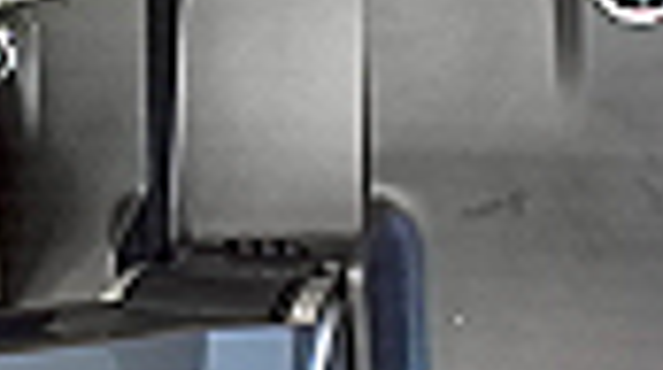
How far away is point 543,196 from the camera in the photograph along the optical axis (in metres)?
0.441

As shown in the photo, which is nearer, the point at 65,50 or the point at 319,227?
the point at 319,227

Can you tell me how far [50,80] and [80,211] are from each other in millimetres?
122

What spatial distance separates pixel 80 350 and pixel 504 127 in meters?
0.286

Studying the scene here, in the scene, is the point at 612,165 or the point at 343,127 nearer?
the point at 612,165

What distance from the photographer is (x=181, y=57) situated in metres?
0.586

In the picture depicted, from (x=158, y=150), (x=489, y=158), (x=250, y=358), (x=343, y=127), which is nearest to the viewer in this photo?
(x=250, y=358)

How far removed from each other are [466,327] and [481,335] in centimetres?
1.0

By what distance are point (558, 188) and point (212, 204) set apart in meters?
0.276

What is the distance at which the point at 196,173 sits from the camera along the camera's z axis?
0.583 metres

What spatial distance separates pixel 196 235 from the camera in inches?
22.98

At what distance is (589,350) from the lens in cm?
44.0

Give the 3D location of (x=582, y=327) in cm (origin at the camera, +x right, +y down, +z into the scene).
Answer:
(14.8, 8.4, 44.0)

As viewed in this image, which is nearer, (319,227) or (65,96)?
(319,227)

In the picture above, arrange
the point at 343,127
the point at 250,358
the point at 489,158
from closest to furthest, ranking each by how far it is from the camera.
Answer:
the point at 250,358 < the point at 489,158 < the point at 343,127

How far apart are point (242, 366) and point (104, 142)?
26.2 centimetres

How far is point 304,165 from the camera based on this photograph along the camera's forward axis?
21.46 inches

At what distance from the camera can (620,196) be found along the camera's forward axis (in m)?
0.427

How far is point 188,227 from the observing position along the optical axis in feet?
1.926

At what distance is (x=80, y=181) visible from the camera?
1.944 ft

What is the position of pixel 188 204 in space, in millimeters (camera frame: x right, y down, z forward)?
(-121, 16, 587)

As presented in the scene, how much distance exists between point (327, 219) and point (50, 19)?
1.018ft

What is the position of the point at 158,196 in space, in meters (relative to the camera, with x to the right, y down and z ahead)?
(-0.145, 0.010, 0.576)
